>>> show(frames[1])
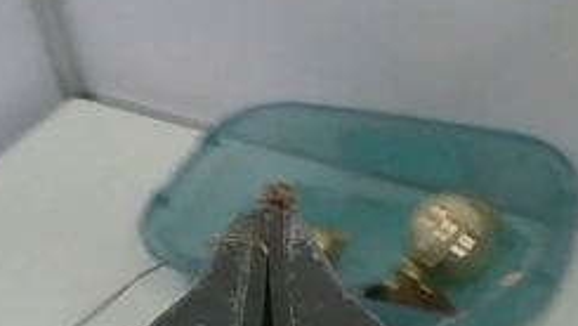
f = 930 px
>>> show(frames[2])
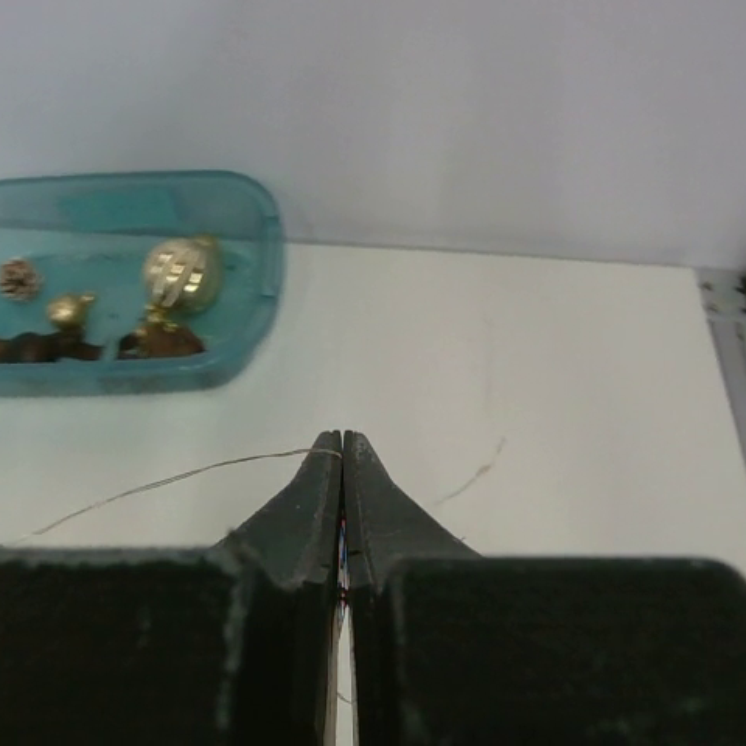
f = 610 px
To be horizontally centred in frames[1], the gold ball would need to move left.
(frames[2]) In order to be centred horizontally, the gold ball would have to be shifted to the right.
